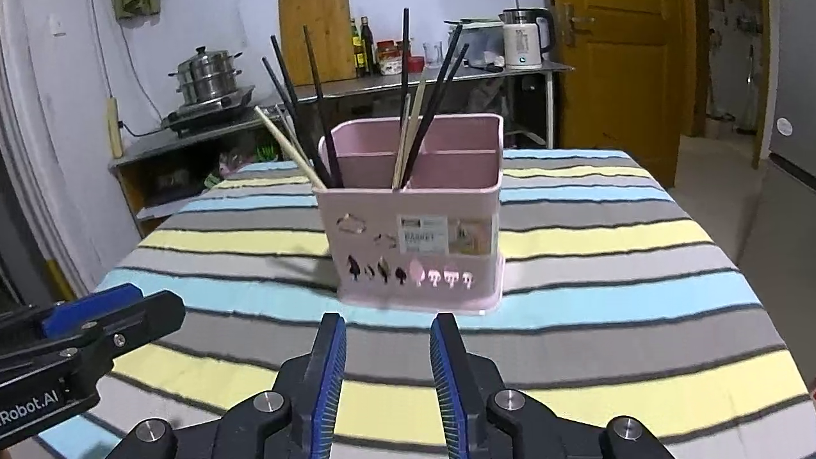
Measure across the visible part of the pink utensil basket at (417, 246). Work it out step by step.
Actual span ≈ 13.8 cm
Edges: (320, 215), (498, 213)
Span in pixels = √((498 − 320)² + (215 − 213)²) = 178 px
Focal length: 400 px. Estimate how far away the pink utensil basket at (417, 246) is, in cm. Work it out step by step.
Depth = focal length × actual span / span in pixels = 400 × 13.8 / 178 = 31.0 cm
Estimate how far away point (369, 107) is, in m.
1.676
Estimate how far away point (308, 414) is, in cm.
7.3
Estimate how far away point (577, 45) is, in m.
1.398
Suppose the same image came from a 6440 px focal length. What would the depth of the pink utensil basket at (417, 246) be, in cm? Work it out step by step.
Depth = focal length × actual span / span in pixels = 6440 × 13.8 / 178 = 499.3 cm
